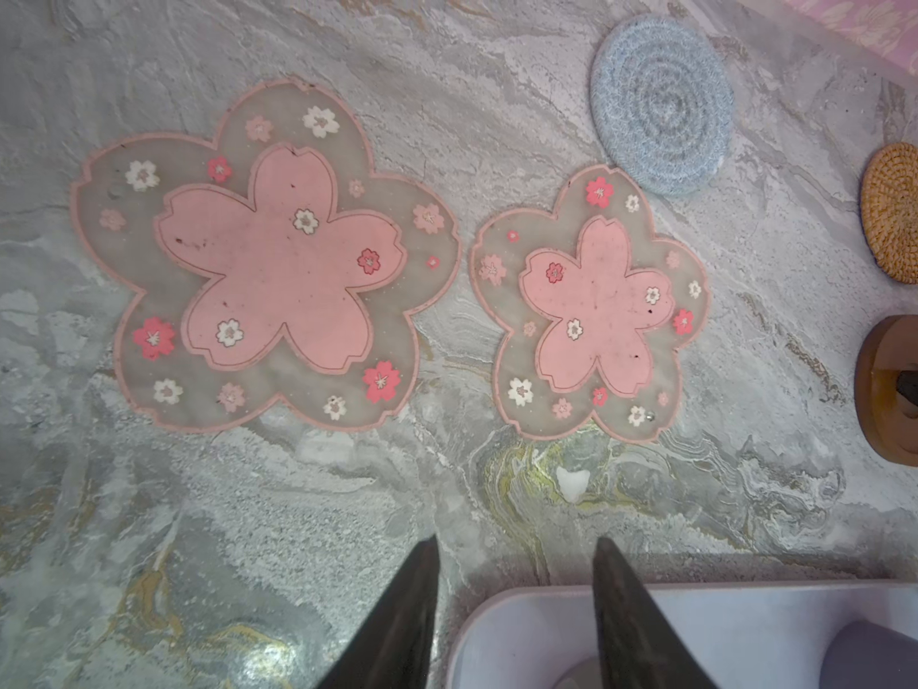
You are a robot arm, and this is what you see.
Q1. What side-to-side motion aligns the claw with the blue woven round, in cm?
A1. Measured sideways from the fingers, the position of the blue woven round is 9.3 cm right.

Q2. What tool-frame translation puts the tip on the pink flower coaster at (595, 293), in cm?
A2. Relative to the jaws and in their own frame, the pink flower coaster at (595, 293) is 4.9 cm right, 0.8 cm up and 15.2 cm forward.

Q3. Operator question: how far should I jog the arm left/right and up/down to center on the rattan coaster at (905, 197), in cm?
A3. Depth aside, aligning with the rattan coaster at (905, 197) needs a move of 31.7 cm right and 4.4 cm up.

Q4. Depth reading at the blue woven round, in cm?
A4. Relative to the camera, the blue woven round sits at a depth of 23.9 cm.

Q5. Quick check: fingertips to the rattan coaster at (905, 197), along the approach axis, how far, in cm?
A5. Along where the gripper points, the separation between its tips and the rattan coaster at (905, 197) is 26.0 cm.

